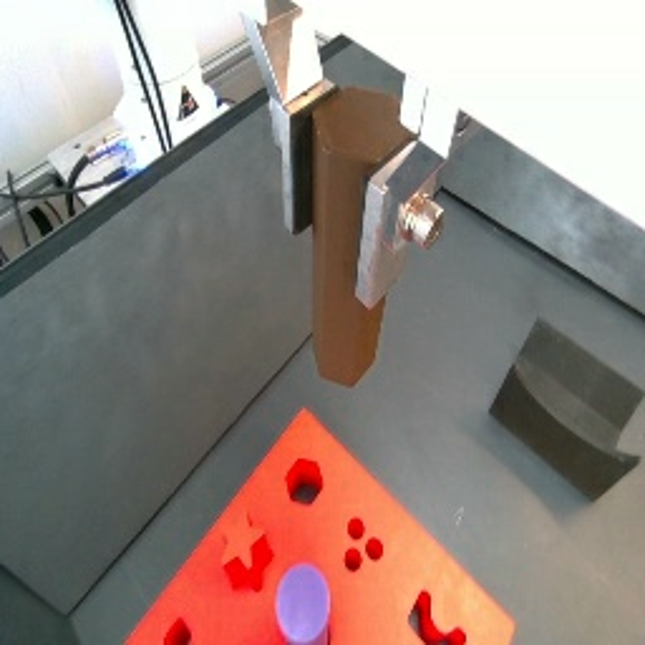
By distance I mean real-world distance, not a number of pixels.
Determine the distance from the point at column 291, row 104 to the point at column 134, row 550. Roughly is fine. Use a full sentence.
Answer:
The point at column 291, row 104 and the point at column 134, row 550 sit about 39cm from each other.
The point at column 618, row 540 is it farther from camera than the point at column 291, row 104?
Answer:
yes
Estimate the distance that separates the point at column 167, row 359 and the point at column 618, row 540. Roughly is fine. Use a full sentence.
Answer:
As the crow flies, the point at column 167, row 359 to the point at column 618, row 540 is 47cm.
